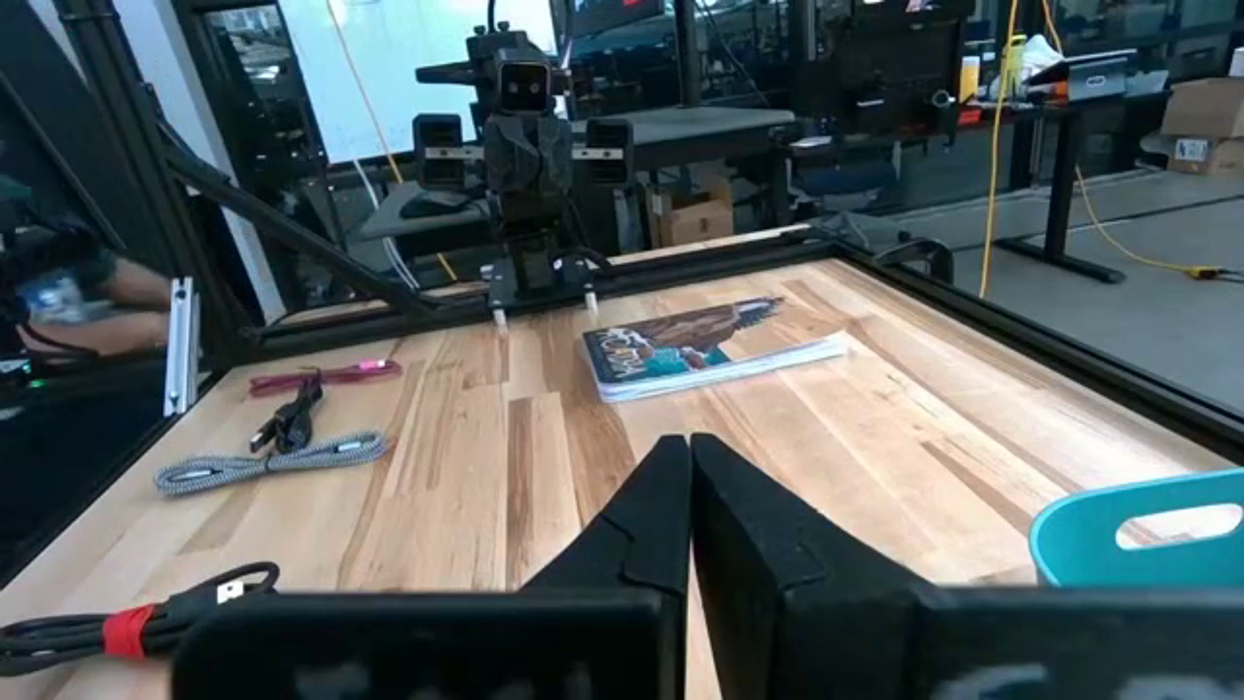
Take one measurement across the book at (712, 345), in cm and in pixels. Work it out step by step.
True size ≈ 23.1 cm
Opposite edges: (593, 369), (833, 321)
Size in pixels = √((833 − 593)² + (369 − 321)²) = 245 px
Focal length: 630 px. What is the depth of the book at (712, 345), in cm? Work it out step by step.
Distance from the camera = focal length × true size ÷ size in pixels = 630 × 23.1 ÷ 245 = 59.4 cm
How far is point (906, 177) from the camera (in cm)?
355.2
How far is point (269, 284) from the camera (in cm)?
337.4
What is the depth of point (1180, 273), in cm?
260.1
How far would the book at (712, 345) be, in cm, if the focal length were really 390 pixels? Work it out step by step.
Distance from the camera = focal length × true size ÷ size in pixels = 390 × 23.1 ÷ 245 = 36.8 cm
